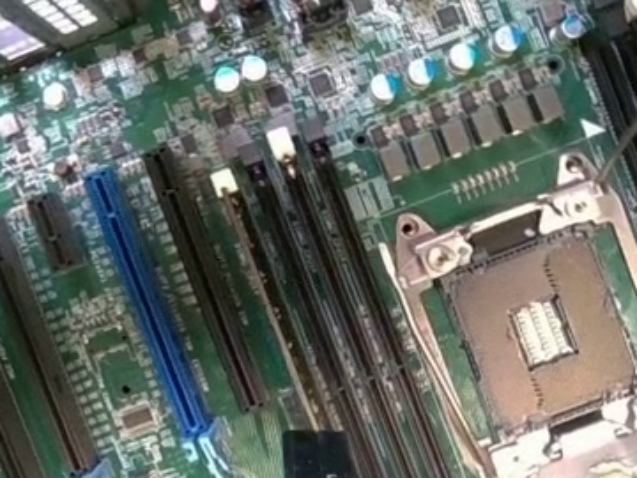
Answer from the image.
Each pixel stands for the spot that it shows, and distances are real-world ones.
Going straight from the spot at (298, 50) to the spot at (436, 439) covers 5 inches.
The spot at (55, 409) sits 9 inches from the camera.
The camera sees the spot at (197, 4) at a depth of 9 inches.
